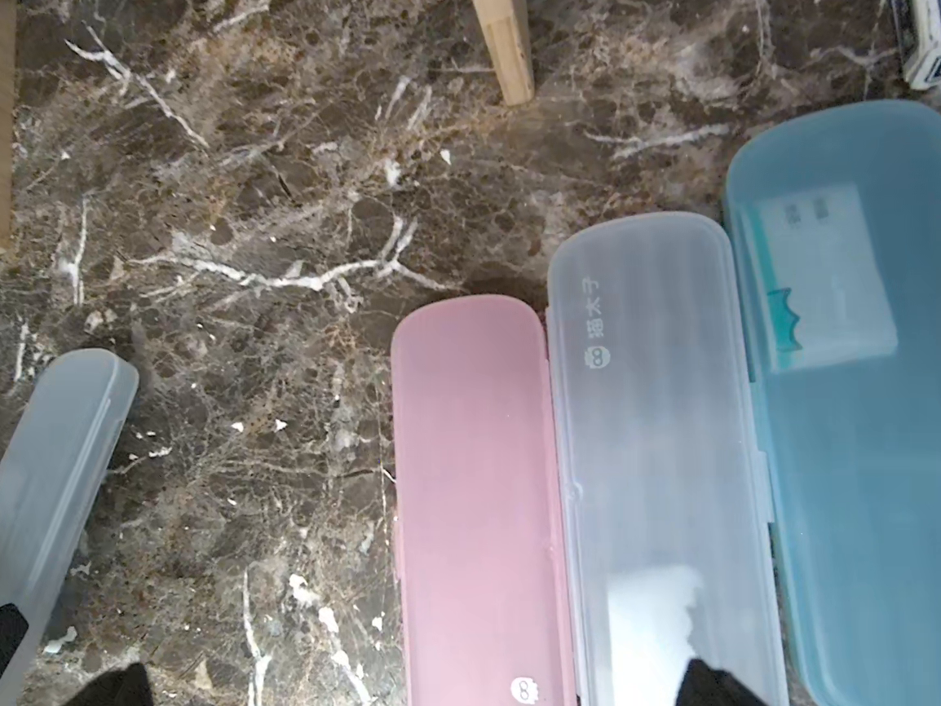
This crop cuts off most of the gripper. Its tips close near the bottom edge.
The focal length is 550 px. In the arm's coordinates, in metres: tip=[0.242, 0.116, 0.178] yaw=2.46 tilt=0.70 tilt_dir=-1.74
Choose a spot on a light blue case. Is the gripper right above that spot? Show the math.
Light blue case: at (928, 642)
Spot straight below the gripper: (548, 554)
Error right in the picture ≈ 0.127 m
Error up in the picture ≈ -0.019 m
Picture right, in the arm's axes = (cos(yaw), sin(yaw)) = (cos(2.46), sin(2.46)) = (-0.777, 0.630)
Picture up, in the arm's axes = (-sin(yaw), cos(yaw)) = (-0.630, -0.777)
Move = error right × picture right + error up × picture up = 0.127 × (-0.777, 0.630) + (-0.019) × (-0.630, -0.777) = (-0.087, 0.095) m
Goal = tip + move = (0.242, 0.116) + (-0.087, 0.095) = (0.155, 0.211) m
Length of the move = √((-0.087)² + 0.095²) = 0.129 m
Lined up (within 0.02 m)? 0.129 ≥ 0.02, so no
